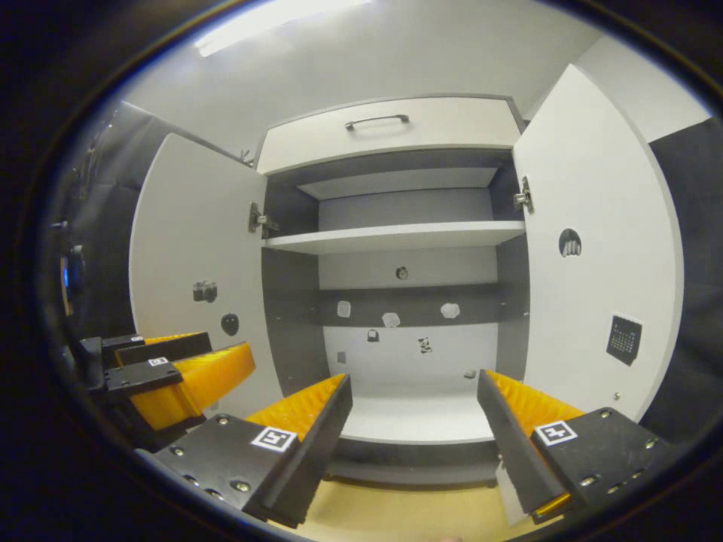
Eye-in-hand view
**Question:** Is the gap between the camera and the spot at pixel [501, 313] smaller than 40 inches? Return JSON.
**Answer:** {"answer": true}

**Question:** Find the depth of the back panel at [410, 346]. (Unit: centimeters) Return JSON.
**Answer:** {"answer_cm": 59.9}

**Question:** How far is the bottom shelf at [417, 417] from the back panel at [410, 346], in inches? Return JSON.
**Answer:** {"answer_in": 8.5}

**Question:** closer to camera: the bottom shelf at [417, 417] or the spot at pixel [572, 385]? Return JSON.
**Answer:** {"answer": "spot at pixel [572, 385]"}

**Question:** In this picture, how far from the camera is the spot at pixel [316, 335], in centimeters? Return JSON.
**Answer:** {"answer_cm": 62.5}

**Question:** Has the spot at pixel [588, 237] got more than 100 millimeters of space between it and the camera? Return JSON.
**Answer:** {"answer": true}

